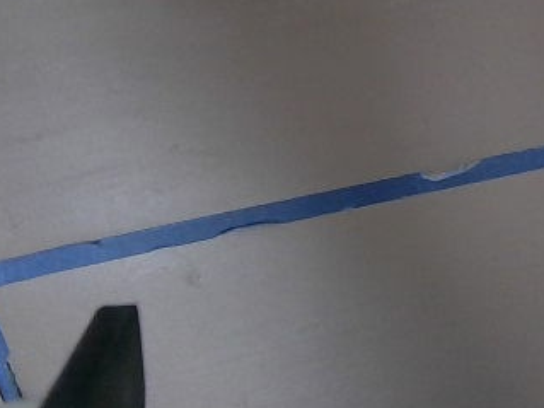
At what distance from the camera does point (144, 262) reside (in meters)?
0.309

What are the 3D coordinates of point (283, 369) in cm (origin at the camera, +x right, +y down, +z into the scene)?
(0.5, 6.8, 33.7)

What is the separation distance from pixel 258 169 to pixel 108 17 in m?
0.076

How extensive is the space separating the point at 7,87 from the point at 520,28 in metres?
0.180

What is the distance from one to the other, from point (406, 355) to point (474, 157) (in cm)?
9.2

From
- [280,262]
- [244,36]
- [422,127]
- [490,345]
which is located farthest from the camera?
[490,345]

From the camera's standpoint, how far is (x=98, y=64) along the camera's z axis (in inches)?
10.73

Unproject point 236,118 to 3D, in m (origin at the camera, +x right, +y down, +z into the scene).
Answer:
(-0.013, -0.031, 0.285)

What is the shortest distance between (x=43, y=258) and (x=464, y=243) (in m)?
0.161

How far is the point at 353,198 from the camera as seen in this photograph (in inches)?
11.93

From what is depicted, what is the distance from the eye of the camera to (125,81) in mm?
276

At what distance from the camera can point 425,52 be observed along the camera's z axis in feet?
0.913

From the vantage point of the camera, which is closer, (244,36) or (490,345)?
(244,36)

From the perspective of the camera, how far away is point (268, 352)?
33.2 cm

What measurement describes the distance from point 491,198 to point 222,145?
0.107m

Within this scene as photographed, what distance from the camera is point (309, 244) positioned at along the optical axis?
0.311m

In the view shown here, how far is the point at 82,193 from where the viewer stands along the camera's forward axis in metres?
0.295

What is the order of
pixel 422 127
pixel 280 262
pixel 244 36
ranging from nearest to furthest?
pixel 244 36, pixel 422 127, pixel 280 262

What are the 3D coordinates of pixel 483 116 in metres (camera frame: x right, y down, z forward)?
(0.079, -0.032, 0.292)

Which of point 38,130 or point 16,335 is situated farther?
point 16,335

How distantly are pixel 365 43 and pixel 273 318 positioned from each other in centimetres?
11.7

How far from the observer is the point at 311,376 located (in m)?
0.340

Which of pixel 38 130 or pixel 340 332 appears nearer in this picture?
pixel 38 130
